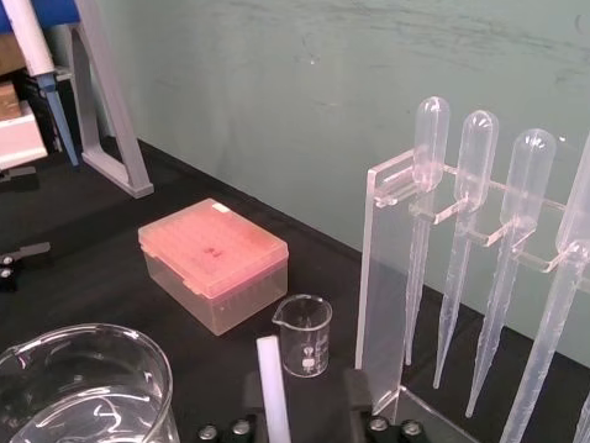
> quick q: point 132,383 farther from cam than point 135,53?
no
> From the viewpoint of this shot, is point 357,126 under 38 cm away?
no
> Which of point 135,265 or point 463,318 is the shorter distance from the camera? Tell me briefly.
Point 463,318, it seems.
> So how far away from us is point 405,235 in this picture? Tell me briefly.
That's 24.2 cm.
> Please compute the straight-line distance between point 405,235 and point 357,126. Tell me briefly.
About 56.8 cm apart.
